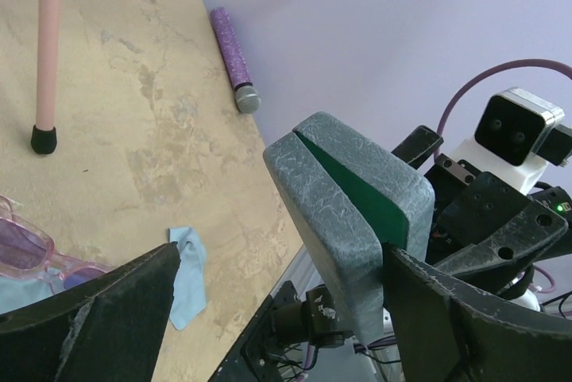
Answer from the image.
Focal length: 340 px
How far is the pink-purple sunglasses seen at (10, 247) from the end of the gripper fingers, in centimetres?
24.5
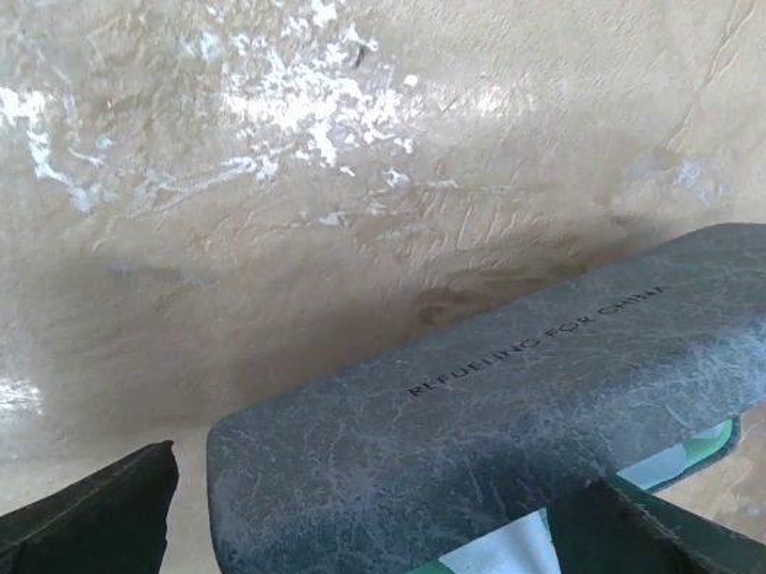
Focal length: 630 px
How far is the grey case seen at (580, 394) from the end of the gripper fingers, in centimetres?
5.8
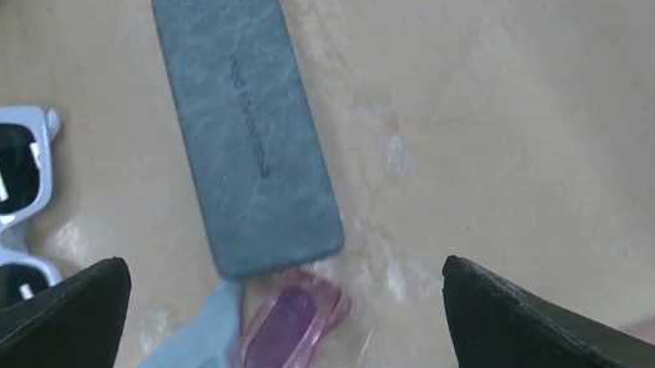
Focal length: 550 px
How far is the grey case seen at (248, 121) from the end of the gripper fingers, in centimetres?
14.4
